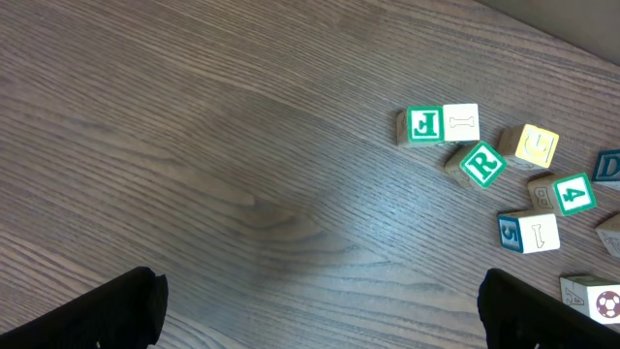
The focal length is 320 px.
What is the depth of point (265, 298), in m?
0.279
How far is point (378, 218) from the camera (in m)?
0.284
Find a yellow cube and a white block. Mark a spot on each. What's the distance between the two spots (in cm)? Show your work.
Yellow cube: at (528, 143), depth ≈ 25.8 cm
White block: at (528, 227), depth ≈ 25.4 cm
Gap across the image ≈ 6.8 cm
Depth gap = 25.8 - 25.4 = 0.4 cm
Total distance = sqrt(gap across the image^2 + depth gap^2) = sqrt(6.8^2 + 0.4^2) = 6.8 cm
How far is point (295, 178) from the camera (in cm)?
28.5
